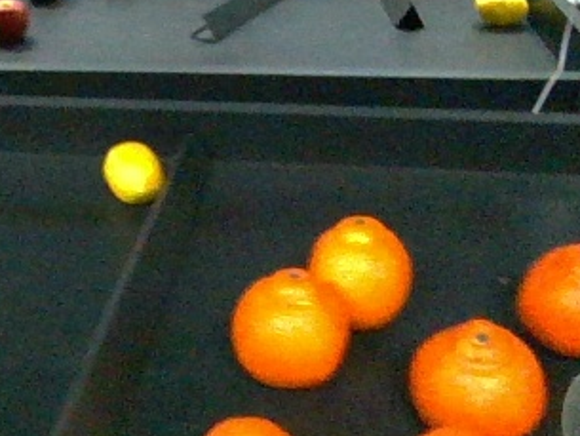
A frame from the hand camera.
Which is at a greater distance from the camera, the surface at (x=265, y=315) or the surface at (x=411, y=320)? the surface at (x=411, y=320)
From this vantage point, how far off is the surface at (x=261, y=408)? 62.7 cm
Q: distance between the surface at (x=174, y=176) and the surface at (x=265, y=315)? 25.4 cm
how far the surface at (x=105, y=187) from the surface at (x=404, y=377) 43.1 cm
